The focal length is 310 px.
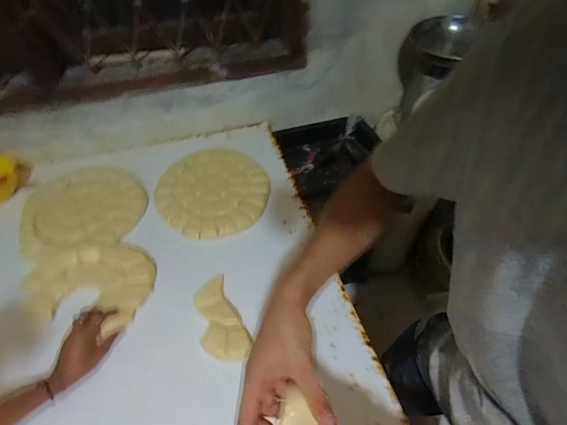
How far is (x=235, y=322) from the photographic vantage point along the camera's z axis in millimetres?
582

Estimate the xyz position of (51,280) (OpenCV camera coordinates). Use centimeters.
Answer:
(-48.6, 14.3, 64.8)

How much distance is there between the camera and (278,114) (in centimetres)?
105.7

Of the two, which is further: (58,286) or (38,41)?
(38,41)

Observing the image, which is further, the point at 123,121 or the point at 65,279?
the point at 123,121

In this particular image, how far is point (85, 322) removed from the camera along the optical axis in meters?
0.541

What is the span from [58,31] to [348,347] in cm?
97.5

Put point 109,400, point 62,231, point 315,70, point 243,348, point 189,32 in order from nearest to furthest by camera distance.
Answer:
point 243,348 < point 109,400 < point 62,231 < point 189,32 < point 315,70

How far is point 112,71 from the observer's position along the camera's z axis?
0.840 m

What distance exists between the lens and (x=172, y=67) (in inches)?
34.42

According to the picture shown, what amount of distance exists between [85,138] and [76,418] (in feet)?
2.377

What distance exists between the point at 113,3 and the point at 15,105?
369 millimetres

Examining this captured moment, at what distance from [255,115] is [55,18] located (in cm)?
54.3

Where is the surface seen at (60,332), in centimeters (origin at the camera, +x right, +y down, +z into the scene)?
(-42.6, 22.9, 59.1)

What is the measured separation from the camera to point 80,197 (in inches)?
31.28

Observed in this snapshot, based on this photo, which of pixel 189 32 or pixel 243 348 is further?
pixel 189 32

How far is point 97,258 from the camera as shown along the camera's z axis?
2.179 feet

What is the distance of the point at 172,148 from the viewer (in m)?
1.002

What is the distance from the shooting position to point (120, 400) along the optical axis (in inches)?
25.10

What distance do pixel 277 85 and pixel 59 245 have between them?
28.56 inches

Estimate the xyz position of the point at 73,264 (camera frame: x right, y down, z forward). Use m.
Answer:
(-0.442, 0.109, 0.650)

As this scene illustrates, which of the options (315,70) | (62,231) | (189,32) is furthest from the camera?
(315,70)

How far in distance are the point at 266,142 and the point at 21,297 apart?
2.422 feet
